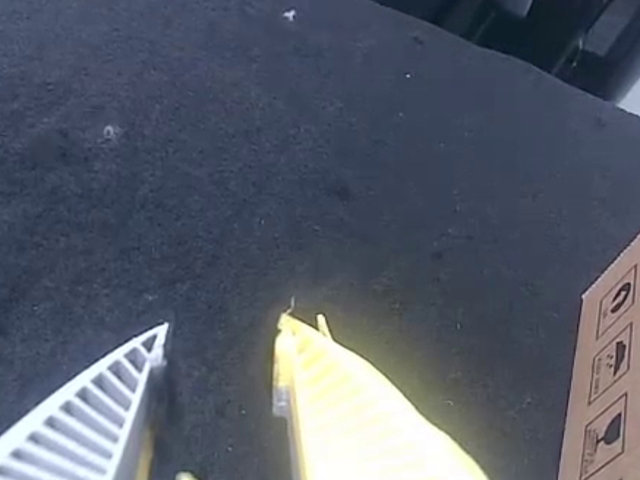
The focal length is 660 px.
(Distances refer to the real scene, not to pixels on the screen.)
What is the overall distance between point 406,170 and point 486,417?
0.13 meters

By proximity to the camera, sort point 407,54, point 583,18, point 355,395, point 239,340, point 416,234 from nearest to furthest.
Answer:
point 355,395
point 239,340
point 416,234
point 407,54
point 583,18

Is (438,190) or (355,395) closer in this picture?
(355,395)

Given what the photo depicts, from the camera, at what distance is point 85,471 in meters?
0.09

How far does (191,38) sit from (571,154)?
0.22 metres

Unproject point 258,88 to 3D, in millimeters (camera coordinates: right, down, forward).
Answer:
(-32, -80, 349)

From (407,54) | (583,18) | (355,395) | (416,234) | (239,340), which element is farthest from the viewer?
(583,18)

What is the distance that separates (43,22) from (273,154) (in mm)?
146

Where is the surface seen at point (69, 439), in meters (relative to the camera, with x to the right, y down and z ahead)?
(-0.035, 0.028, 0.091)

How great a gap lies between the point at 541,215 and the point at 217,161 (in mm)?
163

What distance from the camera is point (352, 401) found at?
106 millimetres

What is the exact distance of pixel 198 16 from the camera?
381 mm

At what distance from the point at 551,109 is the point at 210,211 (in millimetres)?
241

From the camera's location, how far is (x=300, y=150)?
32.4cm

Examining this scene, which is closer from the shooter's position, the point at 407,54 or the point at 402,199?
the point at 402,199

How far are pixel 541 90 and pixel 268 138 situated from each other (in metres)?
0.20

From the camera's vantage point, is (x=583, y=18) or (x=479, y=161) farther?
(x=583, y=18)

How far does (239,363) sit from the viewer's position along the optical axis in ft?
0.77

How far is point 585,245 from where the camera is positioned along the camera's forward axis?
34.0cm

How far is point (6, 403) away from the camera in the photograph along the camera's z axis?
20.0cm

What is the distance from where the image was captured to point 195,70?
0.34 meters

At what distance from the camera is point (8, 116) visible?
283mm

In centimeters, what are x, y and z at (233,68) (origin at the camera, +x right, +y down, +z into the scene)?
(-4.7, -9.3, 35.6)
